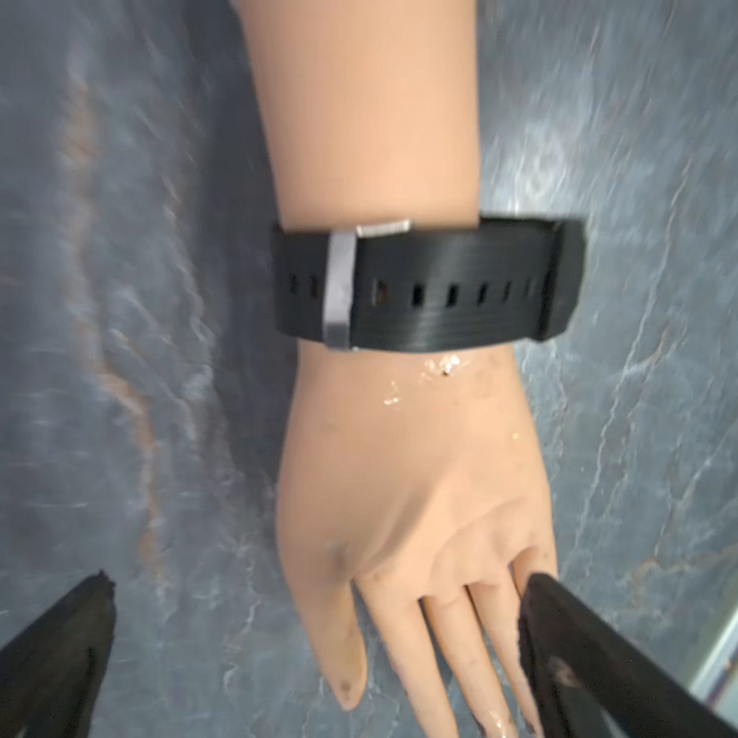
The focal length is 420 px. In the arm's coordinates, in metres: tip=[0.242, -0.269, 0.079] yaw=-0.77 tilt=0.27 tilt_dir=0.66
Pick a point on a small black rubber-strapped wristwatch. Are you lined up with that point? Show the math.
Small black rubber-strapped wristwatch: at (388, 288)
Going straight down, the gripper lands at: (303, 467)
Offset right in the picture ≈ 0.016 m
Offset up in the picture ≈ 0.066 m
Picture right, in the arm's axes = (cos(yaw), sin(yaw)) = (cos(-0.77), sin(-0.77)) = (0.718, -0.696)
Picture up, in the arm's axes = (-sin(yaw), cos(yaw)) = (0.696, 0.718)
Move = offset right × picture right + offset up × picture up = 0.016 × (0.718, -0.696) + 0.066 × (0.696, 0.718) = (0.057, 0.036) m
Target = tip + move = (0.242, -0.269) + (0.057, 0.036) = (0.299, -0.233) m
Length of the move = √(0.057² + 0.036²) = 0.067 m
Lined up (within 0.02 m)? 0.067 ≥ 0.02, so no
